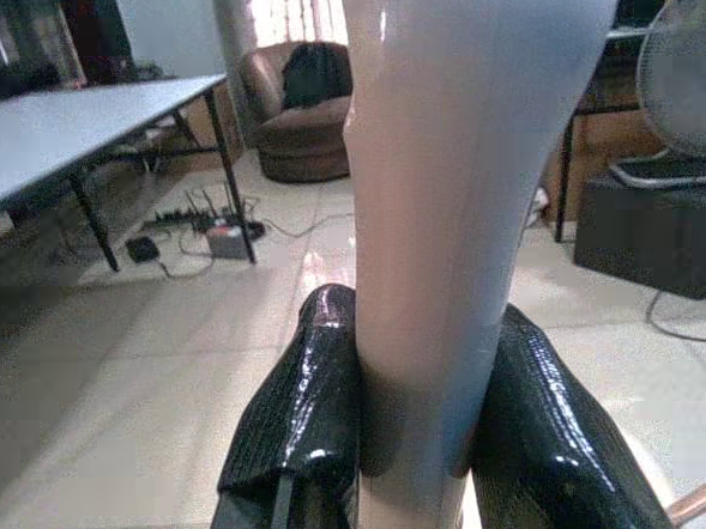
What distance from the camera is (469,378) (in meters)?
0.06

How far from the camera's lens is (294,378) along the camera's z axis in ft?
0.20

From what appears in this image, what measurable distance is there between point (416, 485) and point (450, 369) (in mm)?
26

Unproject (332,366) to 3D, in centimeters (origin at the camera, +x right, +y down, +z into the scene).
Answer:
(-0.3, 1.3, 6.2)

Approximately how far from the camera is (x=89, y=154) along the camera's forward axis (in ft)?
2.68

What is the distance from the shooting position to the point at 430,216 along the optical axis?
0.05 metres

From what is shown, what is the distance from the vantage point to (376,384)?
0.221ft

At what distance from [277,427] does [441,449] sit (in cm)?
2.7

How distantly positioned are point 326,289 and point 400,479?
0.106 ft

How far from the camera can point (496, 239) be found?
56mm

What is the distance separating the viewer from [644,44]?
113.0 centimetres

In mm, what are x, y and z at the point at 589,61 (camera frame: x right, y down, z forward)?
(28, -24, 56)

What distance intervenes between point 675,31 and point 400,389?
1404 millimetres

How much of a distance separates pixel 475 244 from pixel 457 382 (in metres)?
0.02

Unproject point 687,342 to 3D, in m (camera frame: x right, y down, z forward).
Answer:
(0.779, 0.183, 1.099)

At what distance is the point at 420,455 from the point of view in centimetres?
7.1

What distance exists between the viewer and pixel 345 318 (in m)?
0.07
